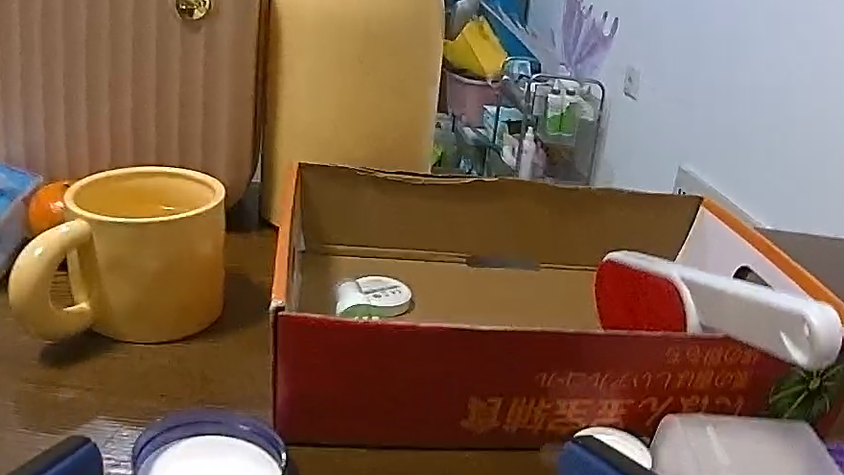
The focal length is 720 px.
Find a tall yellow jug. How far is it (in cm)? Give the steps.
Pixel: (354, 60)
Endpoints: (270, 19), (441, 50)
Size in the image = √((441 - 270)² + (50 - 19)²) = 174 px
Actual size ≈ 13.3 cm
Distance from the camera = focal length × actual size / size in the image = 720 × 13.3 / 174 = 55.0 cm
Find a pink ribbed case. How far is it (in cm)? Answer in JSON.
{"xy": [45, 48], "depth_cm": 48.6}
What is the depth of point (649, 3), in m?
1.717
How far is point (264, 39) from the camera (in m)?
0.521
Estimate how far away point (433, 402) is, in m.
0.317
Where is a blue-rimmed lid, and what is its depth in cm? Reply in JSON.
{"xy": [210, 472], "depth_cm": 30.2}
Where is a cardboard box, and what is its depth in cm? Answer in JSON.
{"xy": [504, 355], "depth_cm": 30.6}
